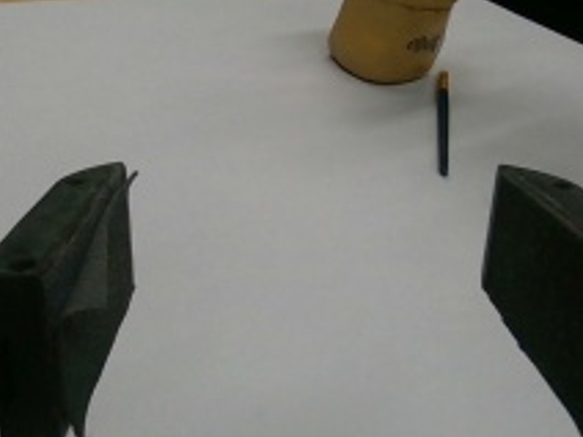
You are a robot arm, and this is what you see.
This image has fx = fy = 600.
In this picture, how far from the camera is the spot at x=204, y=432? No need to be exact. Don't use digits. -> One hundred ninety-seven millimetres.
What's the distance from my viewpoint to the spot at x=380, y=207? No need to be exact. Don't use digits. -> Three hundred nineteen millimetres.
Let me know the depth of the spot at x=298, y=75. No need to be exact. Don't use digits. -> Four hundred twenty-five millimetres.
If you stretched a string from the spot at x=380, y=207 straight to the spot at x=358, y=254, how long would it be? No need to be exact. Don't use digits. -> Forty-three millimetres.
